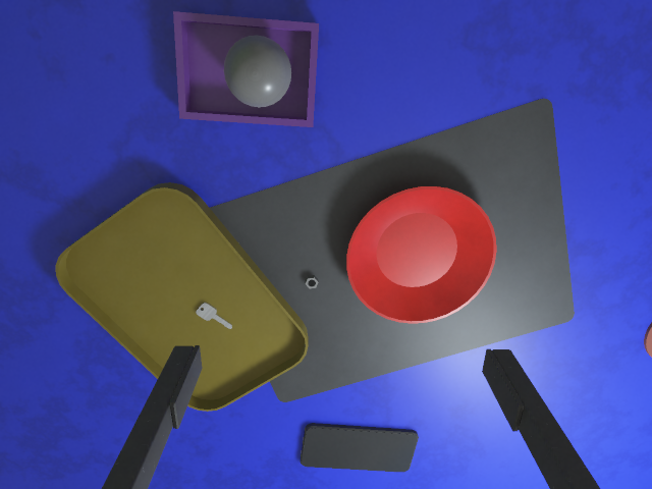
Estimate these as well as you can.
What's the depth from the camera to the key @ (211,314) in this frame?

49.2 cm

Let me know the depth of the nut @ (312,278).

47.9 cm

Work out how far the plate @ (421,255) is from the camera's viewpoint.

47.7 cm

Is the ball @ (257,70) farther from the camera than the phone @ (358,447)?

no

